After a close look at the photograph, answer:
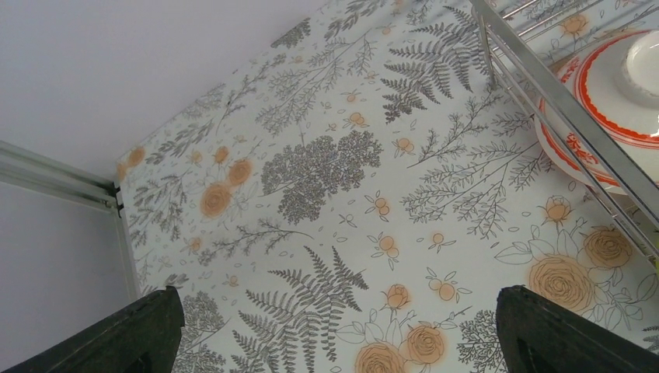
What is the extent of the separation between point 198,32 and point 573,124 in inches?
14.48

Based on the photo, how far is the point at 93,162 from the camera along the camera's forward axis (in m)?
0.445

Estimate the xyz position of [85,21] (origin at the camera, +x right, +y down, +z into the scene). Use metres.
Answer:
(-0.231, -0.155, 0.314)

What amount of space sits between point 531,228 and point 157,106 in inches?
16.97

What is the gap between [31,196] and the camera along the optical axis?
37.5cm

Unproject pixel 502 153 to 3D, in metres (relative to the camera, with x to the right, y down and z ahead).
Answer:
(0.144, -0.027, 0.281)

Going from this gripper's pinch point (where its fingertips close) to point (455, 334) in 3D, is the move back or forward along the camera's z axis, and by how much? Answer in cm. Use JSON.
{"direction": "forward", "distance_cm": 15.4}

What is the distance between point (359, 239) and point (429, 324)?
0.289 ft

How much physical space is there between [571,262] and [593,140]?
0.118 meters

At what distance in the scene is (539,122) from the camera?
24.4 cm

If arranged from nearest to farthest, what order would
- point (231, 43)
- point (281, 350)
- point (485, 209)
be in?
point (485, 209), point (281, 350), point (231, 43)

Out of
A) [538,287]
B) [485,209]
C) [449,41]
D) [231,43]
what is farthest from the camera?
[231,43]

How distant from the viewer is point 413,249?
281 millimetres

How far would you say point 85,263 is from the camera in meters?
0.389

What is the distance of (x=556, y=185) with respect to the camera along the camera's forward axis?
258 mm

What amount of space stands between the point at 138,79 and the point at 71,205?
18.3cm

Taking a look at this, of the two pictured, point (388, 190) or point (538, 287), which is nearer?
point (538, 287)

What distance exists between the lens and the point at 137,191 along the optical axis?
42.1 centimetres

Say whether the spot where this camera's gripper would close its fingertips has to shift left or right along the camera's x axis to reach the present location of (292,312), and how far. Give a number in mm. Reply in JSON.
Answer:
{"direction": "left", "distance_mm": 36}

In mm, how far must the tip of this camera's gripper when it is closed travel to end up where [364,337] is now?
198

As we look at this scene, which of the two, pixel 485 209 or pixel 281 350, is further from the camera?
pixel 281 350

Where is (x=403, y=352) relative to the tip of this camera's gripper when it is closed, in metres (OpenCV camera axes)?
(0.054, 0.094, 0.162)

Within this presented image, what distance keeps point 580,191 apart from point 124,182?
0.495m

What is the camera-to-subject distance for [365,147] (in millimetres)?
329

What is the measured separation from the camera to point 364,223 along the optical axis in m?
0.303

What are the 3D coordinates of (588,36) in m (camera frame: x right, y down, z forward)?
(0.223, -0.129, 0.288)
